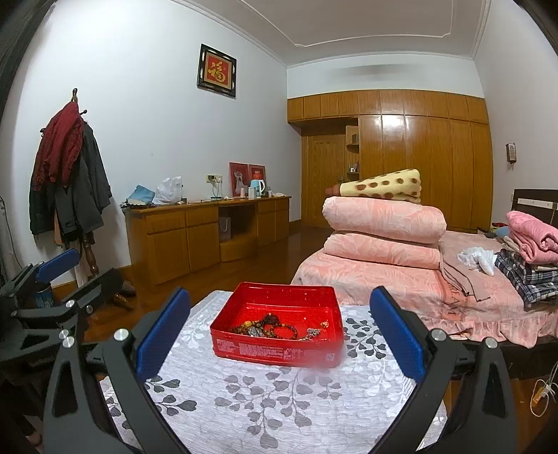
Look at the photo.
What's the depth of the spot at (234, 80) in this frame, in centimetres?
249.5 centimetres.
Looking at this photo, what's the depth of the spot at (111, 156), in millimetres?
It's 1418 millimetres away.
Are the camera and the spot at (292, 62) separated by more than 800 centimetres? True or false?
false
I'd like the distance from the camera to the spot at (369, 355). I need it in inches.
Depth: 14.0 inches.
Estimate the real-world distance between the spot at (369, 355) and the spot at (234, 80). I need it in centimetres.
About 320.5 centimetres.
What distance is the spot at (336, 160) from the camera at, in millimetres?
I'd say 3842 millimetres.
